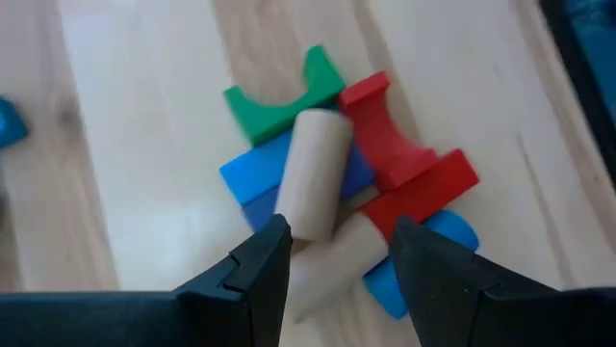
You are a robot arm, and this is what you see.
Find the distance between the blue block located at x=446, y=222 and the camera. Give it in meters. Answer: 0.169
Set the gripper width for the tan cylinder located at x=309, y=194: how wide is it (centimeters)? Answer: 2.8
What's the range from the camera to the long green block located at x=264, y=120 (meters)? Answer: 0.160
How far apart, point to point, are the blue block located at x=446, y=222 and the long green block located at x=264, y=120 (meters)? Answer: 0.111
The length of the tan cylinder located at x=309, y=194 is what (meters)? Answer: 0.061
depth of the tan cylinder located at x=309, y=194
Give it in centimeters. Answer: 14.4
